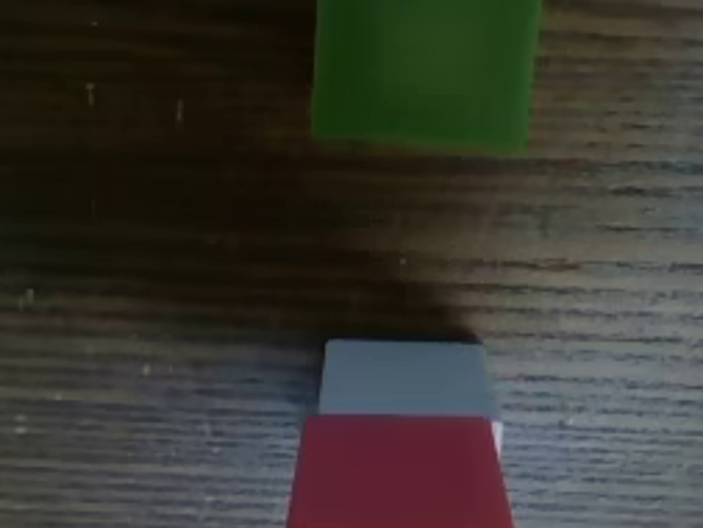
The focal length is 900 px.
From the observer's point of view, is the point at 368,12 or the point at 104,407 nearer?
the point at 368,12

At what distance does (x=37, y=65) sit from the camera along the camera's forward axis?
0.133 meters

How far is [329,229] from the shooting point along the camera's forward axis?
140 millimetres

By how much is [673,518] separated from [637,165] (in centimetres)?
6.5

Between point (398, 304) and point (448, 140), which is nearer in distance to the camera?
point (448, 140)

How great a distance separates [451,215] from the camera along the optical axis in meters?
0.139

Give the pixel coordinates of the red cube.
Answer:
(395, 482)

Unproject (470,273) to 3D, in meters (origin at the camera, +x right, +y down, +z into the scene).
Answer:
(0.019, 0.002, 0.141)

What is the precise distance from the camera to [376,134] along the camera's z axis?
4.33 inches

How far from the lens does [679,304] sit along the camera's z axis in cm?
14.3

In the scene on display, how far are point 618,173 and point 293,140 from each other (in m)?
0.049

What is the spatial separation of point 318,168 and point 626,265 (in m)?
0.050

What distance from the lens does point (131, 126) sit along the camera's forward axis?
0.444 feet

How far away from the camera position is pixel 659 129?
0.440 ft

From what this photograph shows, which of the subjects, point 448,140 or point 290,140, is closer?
point 448,140

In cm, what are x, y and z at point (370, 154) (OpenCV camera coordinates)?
(0.3, -1.6, 13.6)

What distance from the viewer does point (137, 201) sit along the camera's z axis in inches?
5.47
